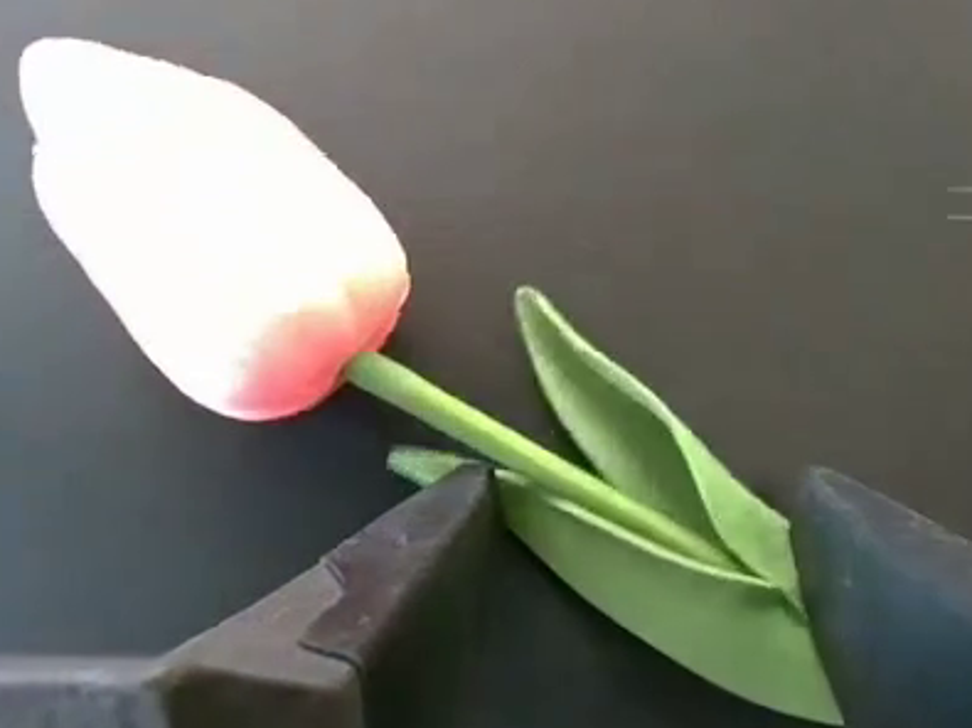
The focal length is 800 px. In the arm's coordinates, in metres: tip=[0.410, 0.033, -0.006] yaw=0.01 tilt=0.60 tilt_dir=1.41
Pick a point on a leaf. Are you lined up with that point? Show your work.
Leaf: at (648, 473)
Where the gripper would land, going straight down: (652, 508)
Gap right in the image ~ -0.003 m
Gap up in the image ~ 0.004 m
Image right, in the arm's axes = (cos(yaw), sin(yaw)) = (cos(0.01), sin(0.01)) = (1.000, 0.010)
Image up, in the arm's axes = (-sin(yaw), cos(yaw)) = (-0.010, 1.000)
Move = gap right * image right + gap up * image up = -0.003 * (1.000, 0.010) + 0.004 * (-0.010, 1.000) = (-0.003, 0.004) m
Goal = tip + move = (0.410, 0.033) + (-0.003, 0.004) = (0.407, 0.037) m
Length of the move = sqrt((-0.003)**2 + 0.004**2) = 0.005 m
Lined up (within 0.02 m)? 0.005 < 0.02, so yes
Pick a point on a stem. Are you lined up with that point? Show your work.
Stem: at (552, 475)
Where the gripper would land, going straight down: (652, 508)
Gap right in the image ~ -0.015 m
Gap up in the image ~ 0.003 m
Image right, in the arm's axes = (cos(yaw), sin(yaw)) = (cos(0.01), sin(0.01)) = (1.000, 0.010)
Image up, in the arm's axes = (-sin(yaw), cos(yaw)) = (-0.010, 1.000)
Move = gap right * image right + gap up * image up = -0.015 * (1.000, 0.010) + 0.003 * (-0.010, 1.000) = (-0.015, 0.003) m
Goal = tip + move = (0.410, 0.033) + (-0.015, 0.003) = (0.395, 0.036) m
Length of the move = sqrt((-0.015)**2 + 0.003**2) = 0.015 m
Lined up (within 0.02 m)? 0.015 < 0.02, so yes
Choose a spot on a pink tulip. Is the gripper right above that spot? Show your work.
Pink tulip: at (217, 225)
Where the gripper would land, going straight down: (652, 508)
Gap right in the image ~ -0.052 m
Gap up in the image ~ 0.028 m
Image right, in the arm's axes = (cos(yaw), sin(yaw)) = (cos(0.01), sin(0.01)) = (1.000, 0.010)
Image up, in the arm's axes = (-sin(yaw), cos(yaw)) = (-0.010, 1.000)
Move = gap right * image right + gap up * image up = -0.052 * (1.000, 0.010) + 0.028 * (-0.010, 1.000) = (-0.052, 0.027) m
Goal = tip + move = (0.410, 0.033) + (-0.052, 0.027) = (0.358, 0.060) m
Length of the move = sqrt((-0.052)**2 + 0.027**2) = 0.059 m
Lined up (within 0.02 m)? 0.059 >= 0.02, so no
